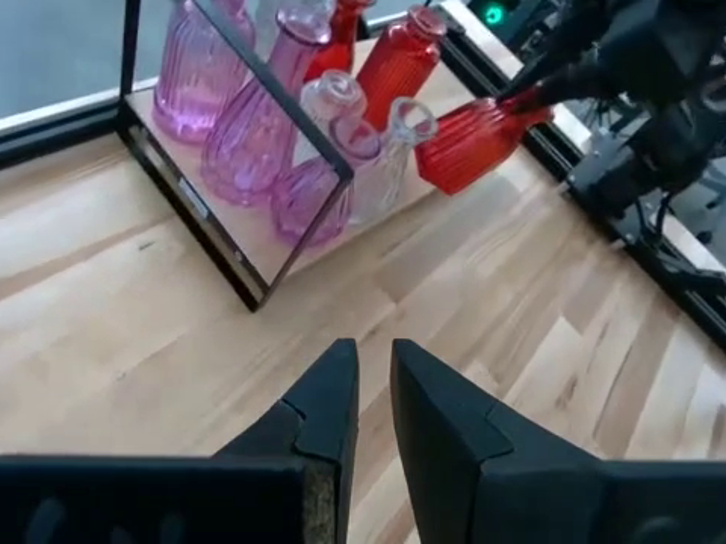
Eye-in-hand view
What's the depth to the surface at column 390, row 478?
37.9cm
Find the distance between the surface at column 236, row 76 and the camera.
35.0cm
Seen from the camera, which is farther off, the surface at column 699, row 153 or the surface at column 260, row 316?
the surface at column 699, row 153
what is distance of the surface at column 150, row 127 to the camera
38.1cm
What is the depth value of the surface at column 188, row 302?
37.1cm
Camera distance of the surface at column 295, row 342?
39.8cm
